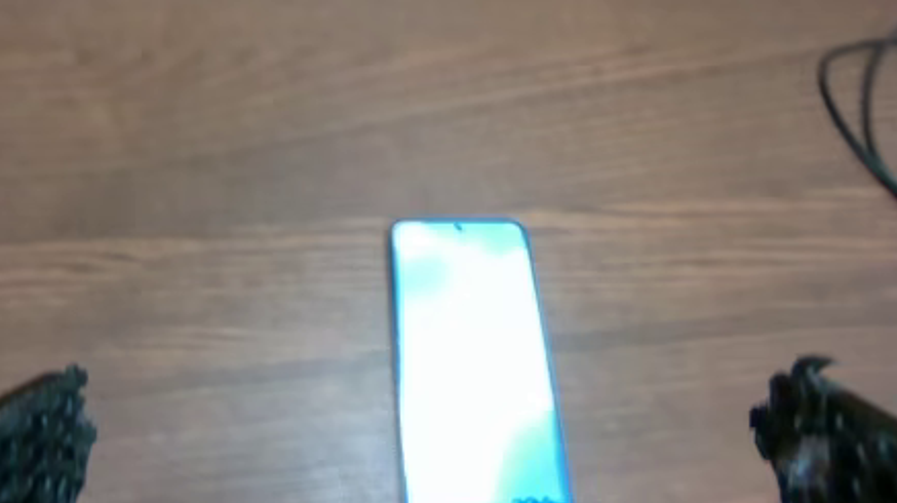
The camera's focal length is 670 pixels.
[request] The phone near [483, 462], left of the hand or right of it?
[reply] right
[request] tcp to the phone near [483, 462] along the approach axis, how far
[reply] about 0.15 metres
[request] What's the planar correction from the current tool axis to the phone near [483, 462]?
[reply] 0.04 metres right, then 0.18 metres down
